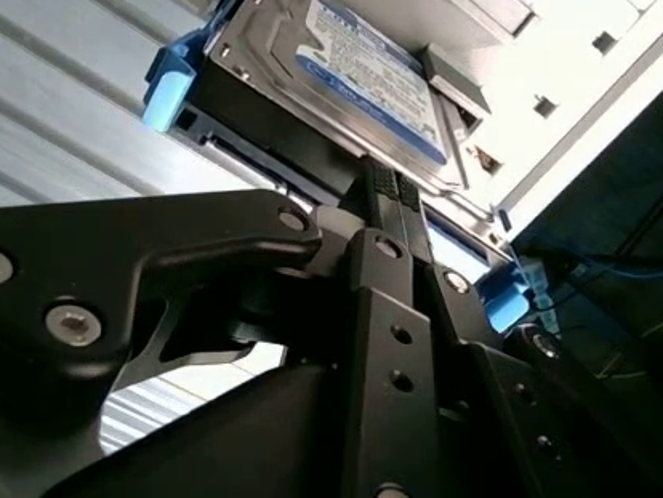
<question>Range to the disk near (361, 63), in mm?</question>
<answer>224 mm</answer>
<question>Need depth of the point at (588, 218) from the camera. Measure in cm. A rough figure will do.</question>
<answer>126 cm</answer>
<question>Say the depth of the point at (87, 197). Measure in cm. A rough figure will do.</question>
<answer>35 cm</answer>
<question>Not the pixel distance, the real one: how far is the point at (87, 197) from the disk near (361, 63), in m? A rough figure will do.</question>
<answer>0.20 m</answer>
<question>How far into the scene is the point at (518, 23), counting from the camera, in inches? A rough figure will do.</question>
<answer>11 in</answer>
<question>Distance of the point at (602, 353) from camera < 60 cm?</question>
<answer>no</answer>
